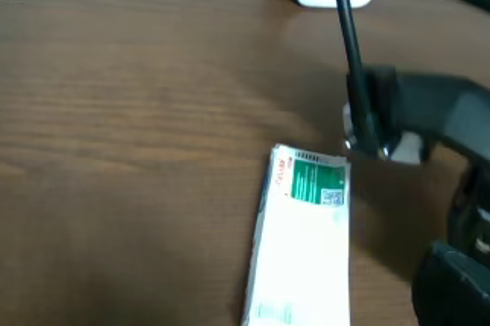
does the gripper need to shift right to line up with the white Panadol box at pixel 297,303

Yes.

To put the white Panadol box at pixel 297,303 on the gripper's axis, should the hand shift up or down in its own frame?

down

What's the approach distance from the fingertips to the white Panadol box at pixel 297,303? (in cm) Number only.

11.1

